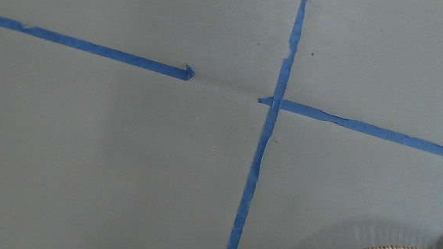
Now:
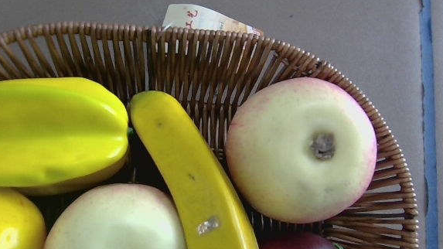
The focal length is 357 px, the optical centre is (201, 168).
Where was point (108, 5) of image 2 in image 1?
[415, 210]
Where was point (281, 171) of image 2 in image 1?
out of view
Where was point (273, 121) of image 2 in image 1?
out of view
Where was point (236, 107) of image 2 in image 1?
out of view
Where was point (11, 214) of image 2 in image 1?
out of view
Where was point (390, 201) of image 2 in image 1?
out of view
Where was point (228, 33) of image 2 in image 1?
out of view
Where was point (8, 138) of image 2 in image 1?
out of view
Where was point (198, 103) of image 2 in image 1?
out of view
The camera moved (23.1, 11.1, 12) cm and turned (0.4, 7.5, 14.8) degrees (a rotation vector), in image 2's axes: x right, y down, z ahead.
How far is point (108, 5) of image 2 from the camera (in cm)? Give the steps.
Same point in image 1: (415, 210)
Lens distortion: small
With the camera's turn undone = (415, 210) rotated by (-0.4, -7.5, -14.8) degrees = (360, 163)
Shift in x = 360 − 108 = 252 px
Pixels from centre = 360 − 201 = 159 px
Depth = (focal length × move right − pixels from centre × move ahead) ÷ shift = (357 × 23.1 − 159 × 12) ÷ 252 = (8246.7 − 1908) ÷ 252 = 6338.7 ÷ 252 = 25.2 cm
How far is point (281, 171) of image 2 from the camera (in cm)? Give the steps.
Same point in image 1: out of view, so can't triangulate
Depth ≈ 17.5 cm
